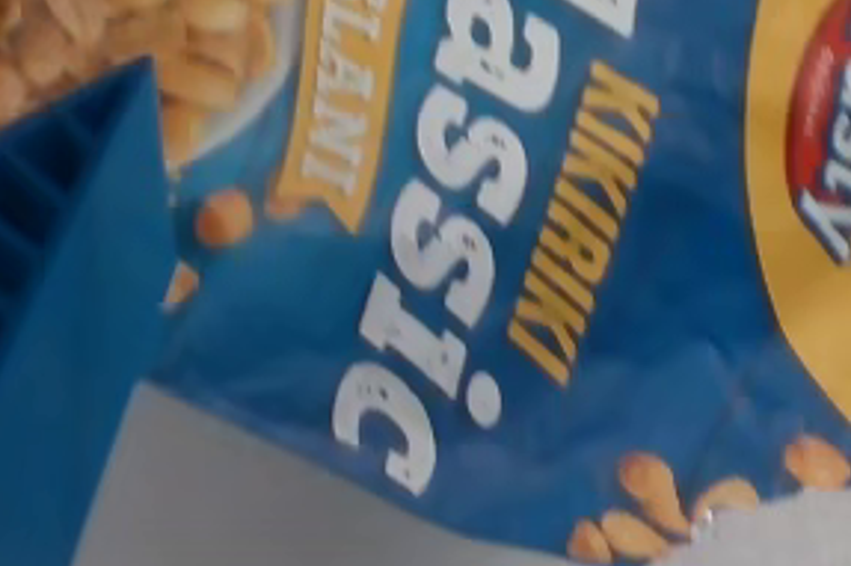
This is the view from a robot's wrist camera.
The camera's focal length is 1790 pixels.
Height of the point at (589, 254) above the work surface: 21 mm
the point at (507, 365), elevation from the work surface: 22 mm
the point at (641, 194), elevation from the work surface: 22 mm
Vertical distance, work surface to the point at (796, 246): 29 mm
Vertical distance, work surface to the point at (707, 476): 32 mm
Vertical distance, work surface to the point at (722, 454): 32 mm
